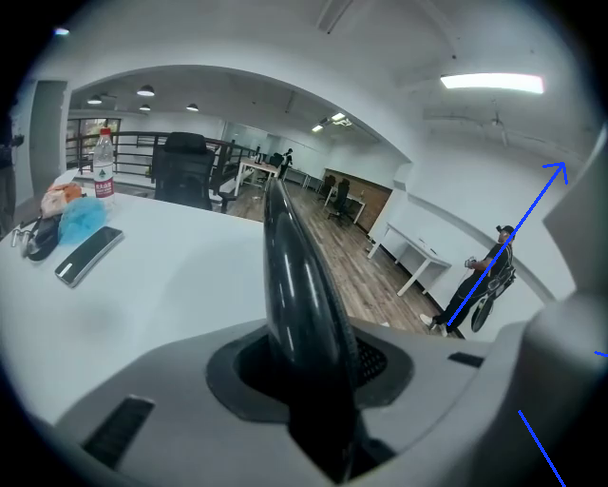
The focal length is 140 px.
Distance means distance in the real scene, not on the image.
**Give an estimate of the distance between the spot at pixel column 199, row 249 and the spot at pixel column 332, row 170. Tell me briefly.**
roughly 6.81 m

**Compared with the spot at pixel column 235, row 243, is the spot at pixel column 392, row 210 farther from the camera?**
Yes.

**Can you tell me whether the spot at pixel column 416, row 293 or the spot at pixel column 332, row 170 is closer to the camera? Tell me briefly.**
I'd say the spot at pixel column 416, row 293.

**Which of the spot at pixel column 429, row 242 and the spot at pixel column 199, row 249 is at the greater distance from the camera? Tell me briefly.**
The spot at pixel column 429, row 242 is farther.

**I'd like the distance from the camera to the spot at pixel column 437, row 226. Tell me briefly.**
Depth: 2.29 m.

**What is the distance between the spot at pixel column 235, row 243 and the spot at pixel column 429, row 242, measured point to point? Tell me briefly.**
Around 3.40 m, point to point.

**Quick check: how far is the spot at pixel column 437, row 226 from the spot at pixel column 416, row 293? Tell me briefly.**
Best guess: 1.40 m.

